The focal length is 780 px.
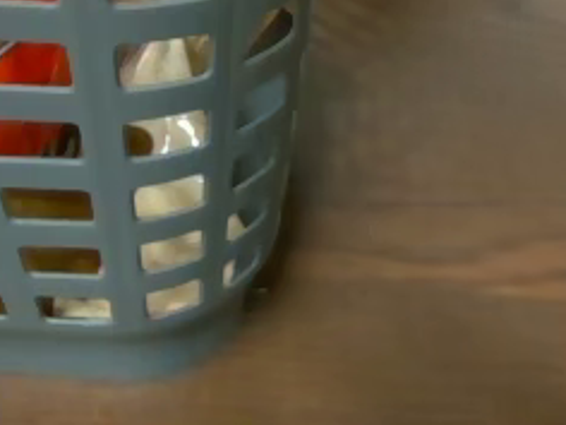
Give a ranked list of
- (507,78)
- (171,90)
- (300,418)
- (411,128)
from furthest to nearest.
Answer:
(507,78) → (411,128) → (300,418) → (171,90)

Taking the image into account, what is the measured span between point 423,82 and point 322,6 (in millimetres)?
110

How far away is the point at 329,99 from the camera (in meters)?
0.431

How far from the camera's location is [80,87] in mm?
183

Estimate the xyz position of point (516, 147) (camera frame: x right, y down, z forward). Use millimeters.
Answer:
(124, -34, 400)

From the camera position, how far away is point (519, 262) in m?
0.338

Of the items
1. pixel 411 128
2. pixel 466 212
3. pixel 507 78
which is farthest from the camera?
pixel 507 78

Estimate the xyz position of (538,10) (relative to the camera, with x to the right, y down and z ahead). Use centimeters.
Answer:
(18.0, -14.2, 52.0)

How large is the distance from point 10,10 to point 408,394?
19.1 centimetres

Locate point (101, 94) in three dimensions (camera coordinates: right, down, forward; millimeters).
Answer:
(-41, -27, 184)

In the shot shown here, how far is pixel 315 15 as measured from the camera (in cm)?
51.3

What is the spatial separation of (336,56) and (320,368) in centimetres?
22.9

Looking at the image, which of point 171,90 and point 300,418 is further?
point 300,418

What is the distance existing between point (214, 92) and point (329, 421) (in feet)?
0.453

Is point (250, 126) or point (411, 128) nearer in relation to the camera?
point (250, 126)

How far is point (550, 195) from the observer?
1.220ft

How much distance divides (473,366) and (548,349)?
0.106 feet

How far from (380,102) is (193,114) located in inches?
9.26

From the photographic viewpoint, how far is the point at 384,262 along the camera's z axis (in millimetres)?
338

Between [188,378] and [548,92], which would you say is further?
[548,92]

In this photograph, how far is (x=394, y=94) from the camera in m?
0.436

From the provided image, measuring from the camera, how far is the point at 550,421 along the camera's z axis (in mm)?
279

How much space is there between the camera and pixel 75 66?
0.178m
